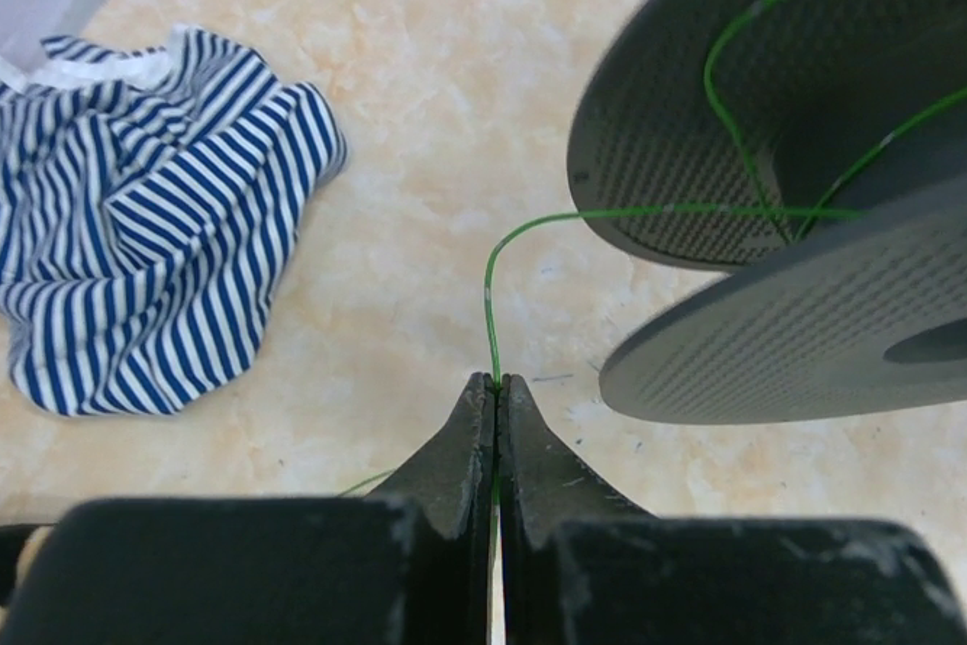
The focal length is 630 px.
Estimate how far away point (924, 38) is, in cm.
13.2
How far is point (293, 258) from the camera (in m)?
0.379
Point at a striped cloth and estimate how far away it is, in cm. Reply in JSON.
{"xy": [102, 186], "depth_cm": 34.0}
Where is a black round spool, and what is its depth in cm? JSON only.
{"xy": [930, 306], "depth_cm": 11.3}
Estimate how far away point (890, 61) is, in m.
0.137
